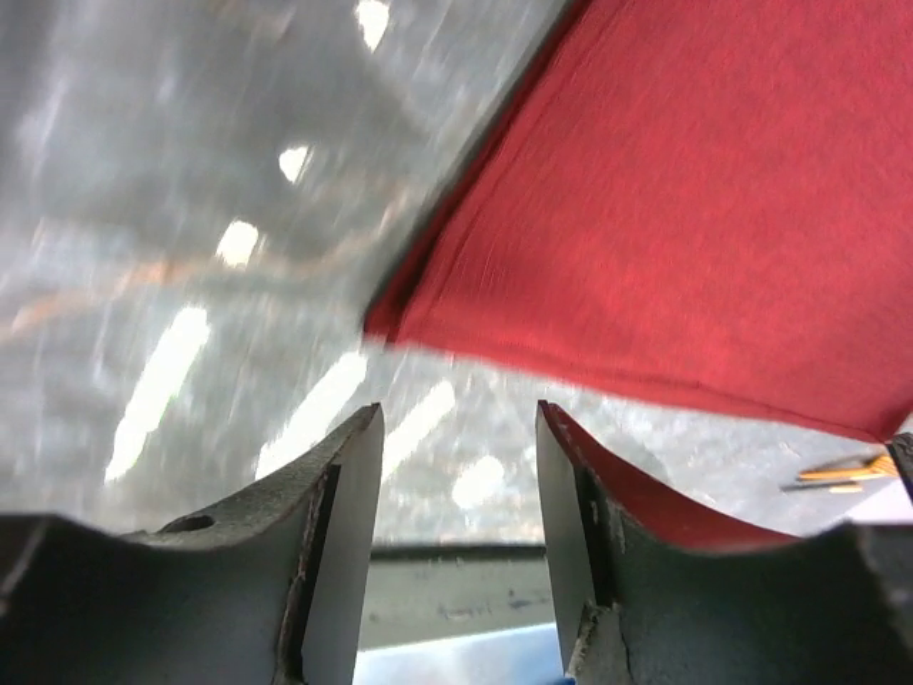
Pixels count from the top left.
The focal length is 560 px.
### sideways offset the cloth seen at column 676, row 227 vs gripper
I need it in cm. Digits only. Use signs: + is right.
+7.8

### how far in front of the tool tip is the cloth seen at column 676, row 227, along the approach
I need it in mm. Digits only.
78

